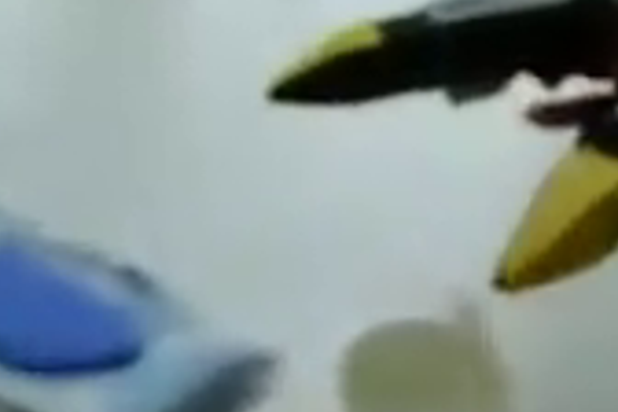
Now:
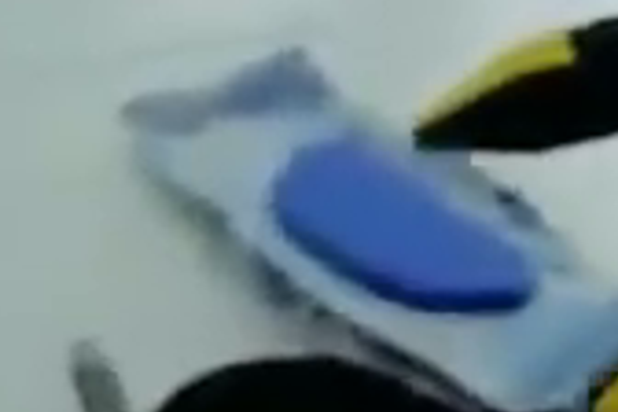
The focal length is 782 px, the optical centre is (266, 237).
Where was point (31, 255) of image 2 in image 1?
out of view
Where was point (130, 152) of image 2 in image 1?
out of view
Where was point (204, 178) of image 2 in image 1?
out of view
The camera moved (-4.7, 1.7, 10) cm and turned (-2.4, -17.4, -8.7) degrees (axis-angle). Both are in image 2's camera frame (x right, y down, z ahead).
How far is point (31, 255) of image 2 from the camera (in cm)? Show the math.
In image 1: out of view, so can't triangulate
Estimated depth ~ 25.1 cm
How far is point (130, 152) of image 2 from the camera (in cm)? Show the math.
In image 1: out of view, so can't triangulate
Estimated depth ~ 31.4 cm
